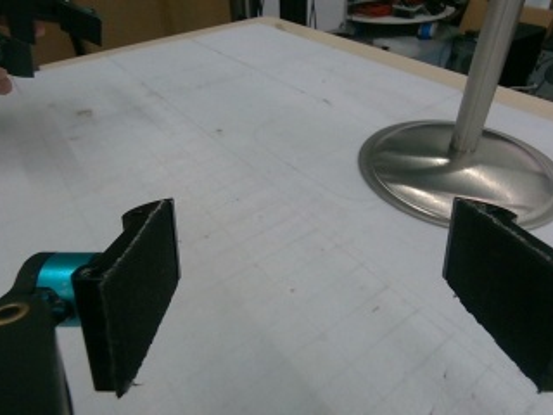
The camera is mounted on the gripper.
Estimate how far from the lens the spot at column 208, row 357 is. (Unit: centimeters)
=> That's 17.7 cm.
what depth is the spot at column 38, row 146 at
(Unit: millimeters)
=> The depth is 340 mm.
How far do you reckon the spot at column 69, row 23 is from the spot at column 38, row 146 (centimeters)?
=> I'd say 11.2 cm.
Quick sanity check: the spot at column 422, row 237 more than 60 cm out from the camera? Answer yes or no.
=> No
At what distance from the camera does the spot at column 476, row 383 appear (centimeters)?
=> Roughly 16.2 cm from the viewpoint.
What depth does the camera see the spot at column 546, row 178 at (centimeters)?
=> It's roughly 26.6 cm from the lens.
